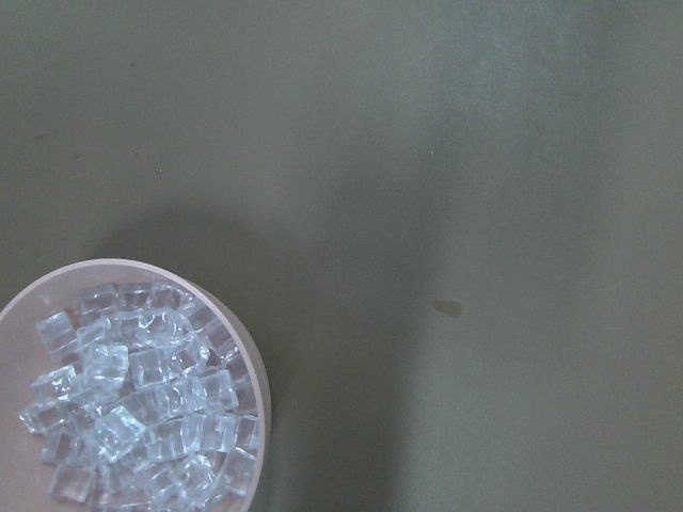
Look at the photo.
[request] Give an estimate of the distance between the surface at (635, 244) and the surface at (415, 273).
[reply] 15.3 cm
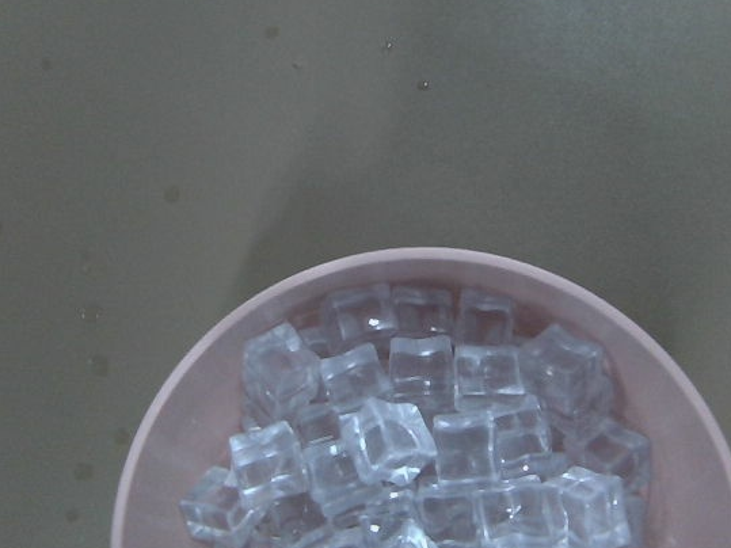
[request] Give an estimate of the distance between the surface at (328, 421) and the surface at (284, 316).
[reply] 4.2 cm
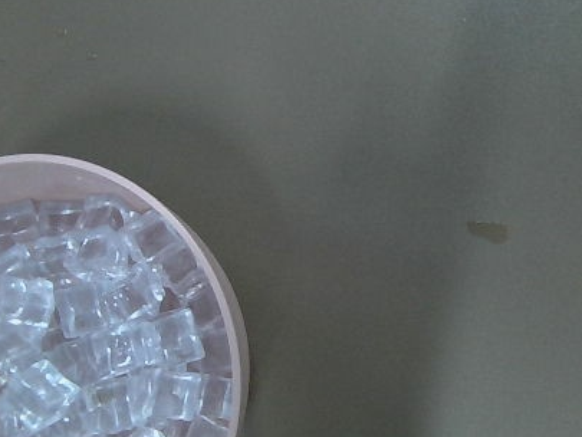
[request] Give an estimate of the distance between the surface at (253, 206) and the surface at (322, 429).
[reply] 13.1 cm
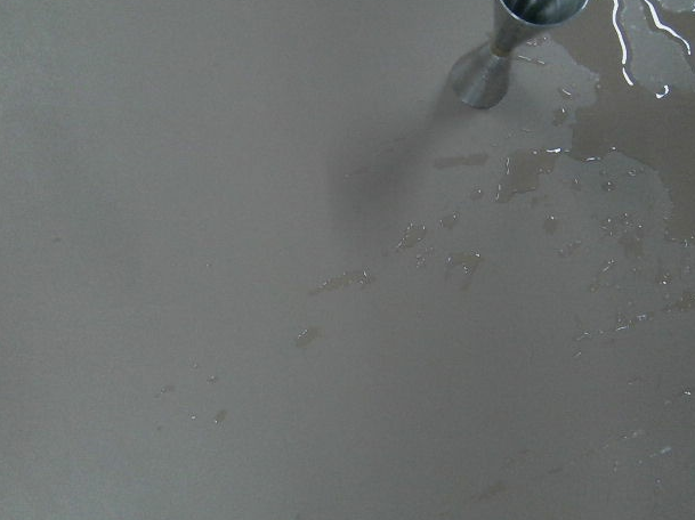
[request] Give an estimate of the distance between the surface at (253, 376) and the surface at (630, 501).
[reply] 26.4 cm
